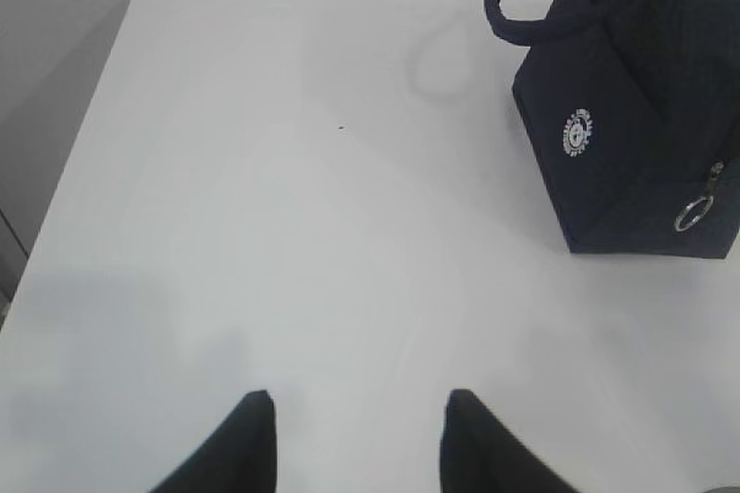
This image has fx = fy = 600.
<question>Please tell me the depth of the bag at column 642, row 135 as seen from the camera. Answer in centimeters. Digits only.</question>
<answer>34.3</answer>
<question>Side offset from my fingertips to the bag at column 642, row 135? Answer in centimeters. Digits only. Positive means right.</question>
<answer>16.1</answer>
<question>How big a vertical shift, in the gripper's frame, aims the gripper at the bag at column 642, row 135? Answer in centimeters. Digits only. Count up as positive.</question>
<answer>2.8</answer>
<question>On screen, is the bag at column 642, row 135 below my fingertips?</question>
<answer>no</answer>
